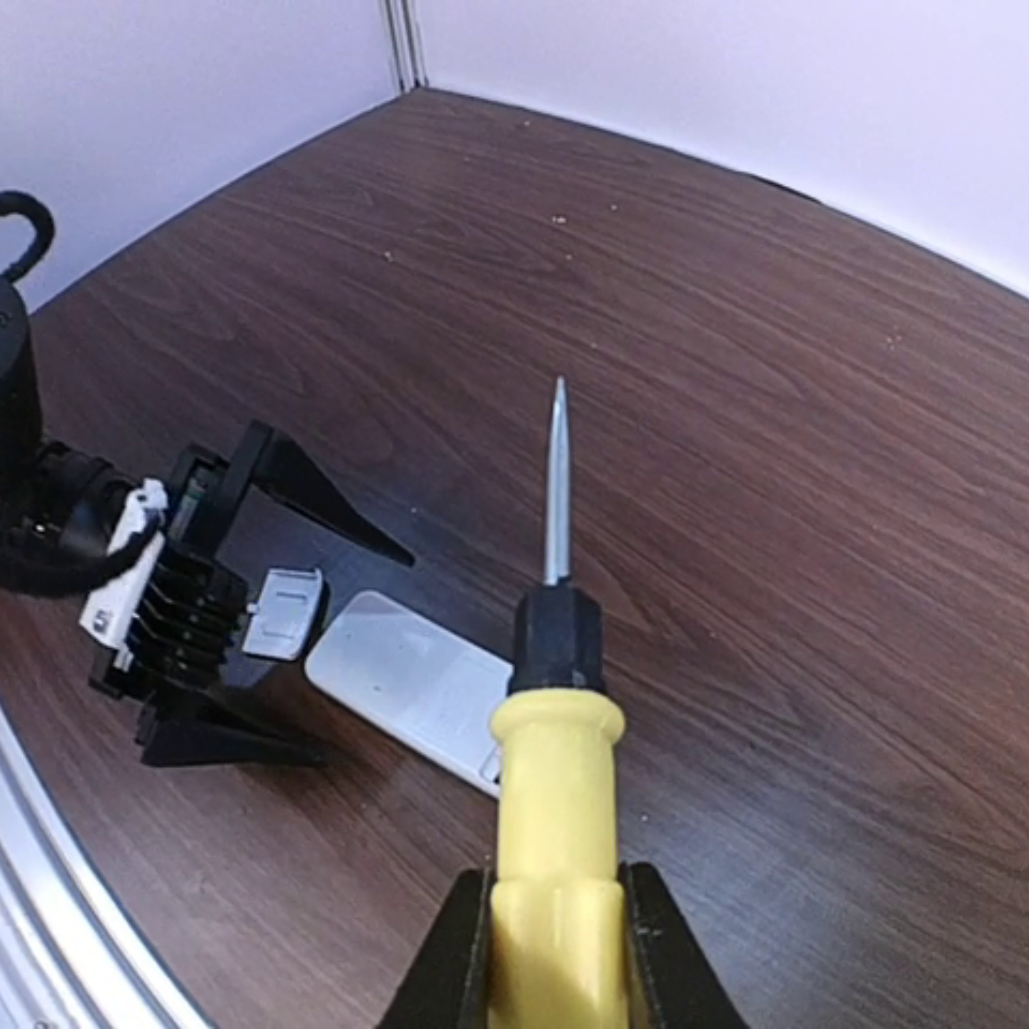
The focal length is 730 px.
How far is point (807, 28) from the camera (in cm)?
48.6
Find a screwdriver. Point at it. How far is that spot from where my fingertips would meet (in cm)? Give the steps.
Where the fingertips would meet: pixel (556, 899), depth ~ 9.2 cm
Screwdriver: pixel (556, 727), depth ~ 9.1 cm
Forward = object depth - fingertip depth = 9.1 - 9.2 = -0.1 cm
Right of the fingertips ~ 0.0 cm
Down from the fingertips ~ -2.7 cm
Distance = sqrt(forward**2 + right**2 + down**2) = sqrt((-0.1)**2 + 0.0**2 + (-2.7)**2) = 2.7 cm
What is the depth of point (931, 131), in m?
0.474
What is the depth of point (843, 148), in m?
0.537
